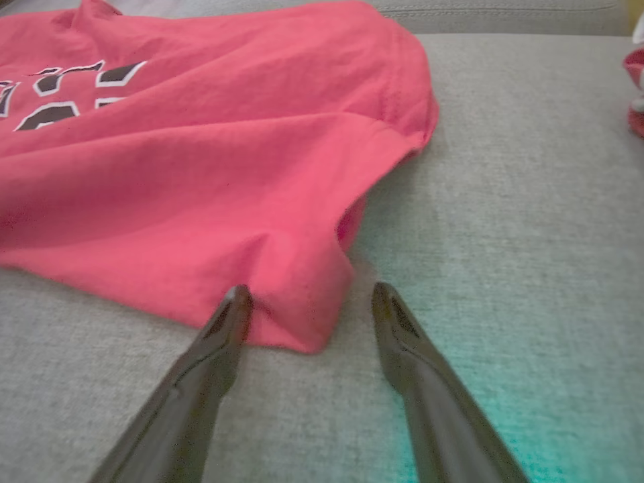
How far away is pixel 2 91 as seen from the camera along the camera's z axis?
20.1 cm

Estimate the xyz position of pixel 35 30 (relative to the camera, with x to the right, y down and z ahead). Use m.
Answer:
(-0.220, -0.163, 0.246)

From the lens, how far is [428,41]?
0.229 m

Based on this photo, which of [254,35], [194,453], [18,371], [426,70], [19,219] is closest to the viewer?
[194,453]

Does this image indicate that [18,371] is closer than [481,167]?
Yes

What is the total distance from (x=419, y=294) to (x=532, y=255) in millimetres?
41

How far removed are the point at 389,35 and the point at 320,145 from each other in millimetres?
81

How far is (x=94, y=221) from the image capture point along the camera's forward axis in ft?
0.389

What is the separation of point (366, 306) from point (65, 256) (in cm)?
10.8

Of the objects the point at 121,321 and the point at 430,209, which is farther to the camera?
the point at 430,209

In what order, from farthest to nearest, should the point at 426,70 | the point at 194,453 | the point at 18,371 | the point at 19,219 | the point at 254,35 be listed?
the point at 254,35 → the point at 426,70 → the point at 19,219 → the point at 18,371 → the point at 194,453

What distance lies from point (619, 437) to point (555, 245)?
0.192 feet

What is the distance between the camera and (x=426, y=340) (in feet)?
0.269

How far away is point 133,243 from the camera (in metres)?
0.116

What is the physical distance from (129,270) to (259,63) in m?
0.100

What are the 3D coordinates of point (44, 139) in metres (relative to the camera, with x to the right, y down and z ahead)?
(-0.115, -0.042, 0.132)

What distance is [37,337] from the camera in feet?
0.323

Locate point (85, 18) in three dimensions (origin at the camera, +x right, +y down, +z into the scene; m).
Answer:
(-0.165, -0.156, 0.228)

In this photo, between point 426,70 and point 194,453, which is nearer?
point 194,453

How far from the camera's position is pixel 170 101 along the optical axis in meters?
0.139

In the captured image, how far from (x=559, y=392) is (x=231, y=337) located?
0.289 ft

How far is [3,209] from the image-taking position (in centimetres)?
11.1

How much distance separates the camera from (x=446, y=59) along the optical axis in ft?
0.680
